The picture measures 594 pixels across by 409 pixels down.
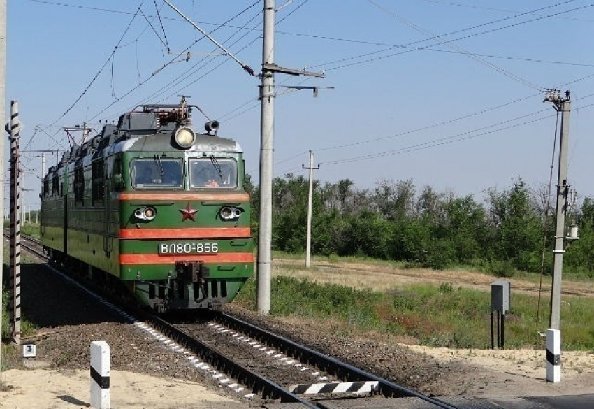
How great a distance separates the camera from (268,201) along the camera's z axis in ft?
59.6

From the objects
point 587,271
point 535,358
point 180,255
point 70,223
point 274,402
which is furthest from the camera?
point 587,271

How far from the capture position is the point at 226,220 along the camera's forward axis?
15.2 meters

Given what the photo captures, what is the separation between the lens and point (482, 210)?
67.8 metres

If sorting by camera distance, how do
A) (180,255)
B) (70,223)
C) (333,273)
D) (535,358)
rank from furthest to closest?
(333,273) → (70,223) → (180,255) → (535,358)

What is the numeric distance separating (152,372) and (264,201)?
7.63 m

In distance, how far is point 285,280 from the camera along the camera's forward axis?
27531 mm

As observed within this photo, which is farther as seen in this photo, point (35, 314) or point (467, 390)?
point (35, 314)

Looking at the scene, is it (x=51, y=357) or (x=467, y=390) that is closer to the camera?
(x=467, y=390)

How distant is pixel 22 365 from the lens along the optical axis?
11.7m

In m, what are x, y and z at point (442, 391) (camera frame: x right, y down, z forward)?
(1.84, 2.36, 10.21)

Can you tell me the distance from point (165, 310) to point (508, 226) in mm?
51281

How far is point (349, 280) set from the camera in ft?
126

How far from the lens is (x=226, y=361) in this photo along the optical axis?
1145 centimetres

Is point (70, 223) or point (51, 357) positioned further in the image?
point (70, 223)

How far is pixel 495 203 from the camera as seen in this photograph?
68750mm

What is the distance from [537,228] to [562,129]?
43.4 m

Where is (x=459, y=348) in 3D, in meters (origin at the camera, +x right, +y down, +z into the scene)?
(2.91, 2.58, 14.51)

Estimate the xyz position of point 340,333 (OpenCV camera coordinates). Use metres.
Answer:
(0.83, 2.45, 15.39)

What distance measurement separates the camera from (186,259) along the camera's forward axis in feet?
48.9

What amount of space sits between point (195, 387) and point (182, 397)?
747mm

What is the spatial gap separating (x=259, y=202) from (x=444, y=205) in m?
53.6

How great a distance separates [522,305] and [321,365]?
67.8 feet
